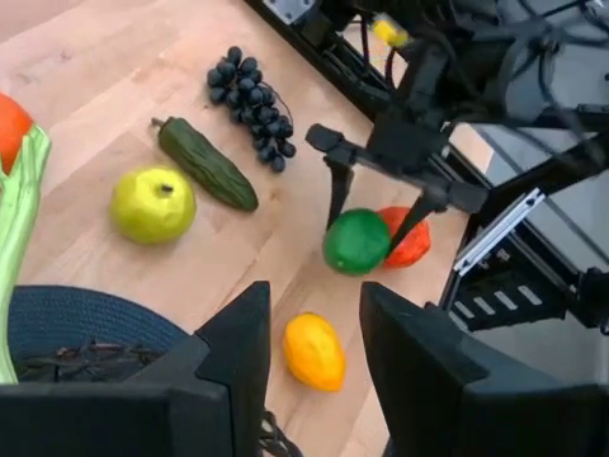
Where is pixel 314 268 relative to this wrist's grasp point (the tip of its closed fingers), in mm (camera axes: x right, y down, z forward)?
(8, 26, 363)

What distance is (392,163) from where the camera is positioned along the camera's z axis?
1.323 ft

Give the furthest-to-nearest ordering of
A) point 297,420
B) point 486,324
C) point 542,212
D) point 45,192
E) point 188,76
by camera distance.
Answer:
1. point 542,212
2. point 486,324
3. point 188,76
4. point 297,420
5. point 45,192

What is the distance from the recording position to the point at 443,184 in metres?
0.399

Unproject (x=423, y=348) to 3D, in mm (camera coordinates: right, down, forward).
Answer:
(20, 20, 71)

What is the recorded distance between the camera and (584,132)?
1.655ft

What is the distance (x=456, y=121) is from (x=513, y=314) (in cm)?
48.4

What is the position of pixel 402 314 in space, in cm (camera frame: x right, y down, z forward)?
(2.0, 1.7, 8.5)

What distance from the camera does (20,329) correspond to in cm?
30.5

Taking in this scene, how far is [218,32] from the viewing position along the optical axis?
53.2 centimetres

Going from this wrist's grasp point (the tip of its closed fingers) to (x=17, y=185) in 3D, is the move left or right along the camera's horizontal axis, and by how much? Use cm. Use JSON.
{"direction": "left", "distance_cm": 15.0}

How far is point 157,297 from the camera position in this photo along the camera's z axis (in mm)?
372

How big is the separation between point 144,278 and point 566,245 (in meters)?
2.710

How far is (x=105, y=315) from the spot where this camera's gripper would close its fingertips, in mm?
295

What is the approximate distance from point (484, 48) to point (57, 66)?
402 millimetres

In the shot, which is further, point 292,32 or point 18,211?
point 292,32

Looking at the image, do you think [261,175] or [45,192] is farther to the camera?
[261,175]

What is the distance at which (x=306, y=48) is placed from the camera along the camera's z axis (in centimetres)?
59.0

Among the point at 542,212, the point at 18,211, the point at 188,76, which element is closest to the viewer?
the point at 18,211

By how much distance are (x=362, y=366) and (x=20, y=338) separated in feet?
1.085

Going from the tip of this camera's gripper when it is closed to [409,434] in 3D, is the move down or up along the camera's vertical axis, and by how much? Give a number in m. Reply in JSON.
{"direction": "down", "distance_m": 0.019}

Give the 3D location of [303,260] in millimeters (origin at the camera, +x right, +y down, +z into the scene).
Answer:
(-2, 37, 469)

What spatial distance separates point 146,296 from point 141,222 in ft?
0.238

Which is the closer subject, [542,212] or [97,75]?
[97,75]

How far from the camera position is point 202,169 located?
0.418m

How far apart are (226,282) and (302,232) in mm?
115

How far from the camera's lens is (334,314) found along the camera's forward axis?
464 millimetres
